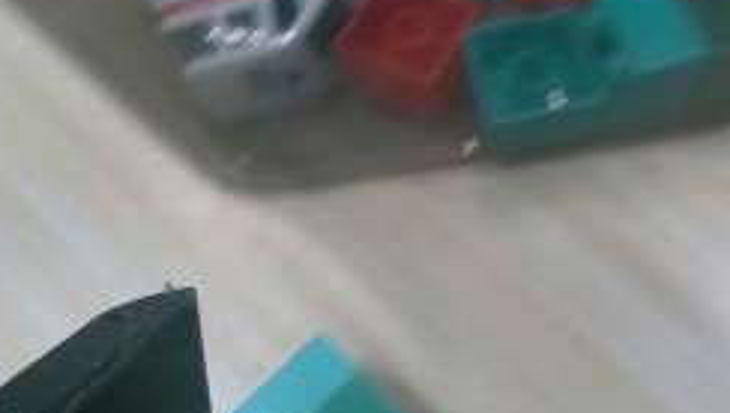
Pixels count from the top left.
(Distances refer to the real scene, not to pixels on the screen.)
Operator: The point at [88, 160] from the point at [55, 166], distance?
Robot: 0.01 m
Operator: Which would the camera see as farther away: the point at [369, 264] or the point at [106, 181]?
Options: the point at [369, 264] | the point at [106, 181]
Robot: the point at [106, 181]
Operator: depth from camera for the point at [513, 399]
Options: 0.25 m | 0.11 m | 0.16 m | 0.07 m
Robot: 0.16 m
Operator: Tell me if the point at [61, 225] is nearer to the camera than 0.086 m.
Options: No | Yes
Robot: No
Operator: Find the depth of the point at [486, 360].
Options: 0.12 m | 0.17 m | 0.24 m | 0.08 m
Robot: 0.17 m
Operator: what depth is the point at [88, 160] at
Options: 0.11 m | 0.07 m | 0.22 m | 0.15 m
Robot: 0.22 m
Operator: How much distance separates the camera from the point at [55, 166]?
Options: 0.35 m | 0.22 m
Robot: 0.22 m
